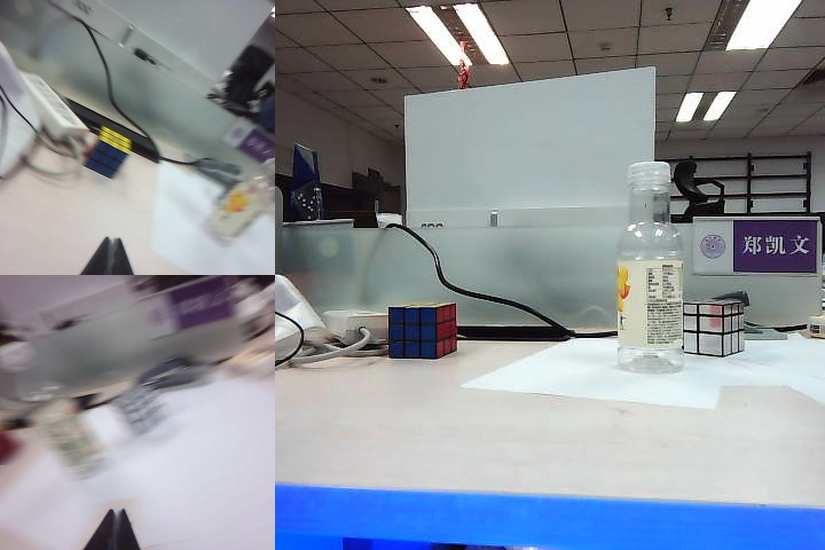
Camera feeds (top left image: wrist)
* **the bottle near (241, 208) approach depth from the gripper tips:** 27.7 centimeters.
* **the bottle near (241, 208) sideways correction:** 18.9 centimeters to the right.
